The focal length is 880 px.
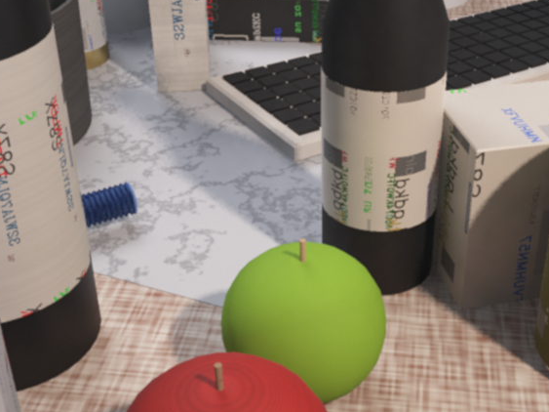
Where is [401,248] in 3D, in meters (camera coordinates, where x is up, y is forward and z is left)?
(-0.021, 0.443, -0.064)

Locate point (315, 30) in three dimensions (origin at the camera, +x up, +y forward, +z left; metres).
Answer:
(0.151, 0.756, -0.035)

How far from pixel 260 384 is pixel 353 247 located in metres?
0.158

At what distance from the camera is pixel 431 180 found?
0.434 m

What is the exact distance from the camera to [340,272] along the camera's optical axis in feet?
1.206

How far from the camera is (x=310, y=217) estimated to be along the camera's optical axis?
523 millimetres

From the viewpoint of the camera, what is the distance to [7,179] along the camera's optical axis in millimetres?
356

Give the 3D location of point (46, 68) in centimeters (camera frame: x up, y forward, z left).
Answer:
(5.5, 35.8, 9.2)

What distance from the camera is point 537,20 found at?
29.59 inches

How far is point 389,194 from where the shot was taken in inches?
16.72

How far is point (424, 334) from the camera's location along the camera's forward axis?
430 mm

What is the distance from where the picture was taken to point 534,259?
0.436 metres

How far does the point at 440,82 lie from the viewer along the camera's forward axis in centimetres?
40.7
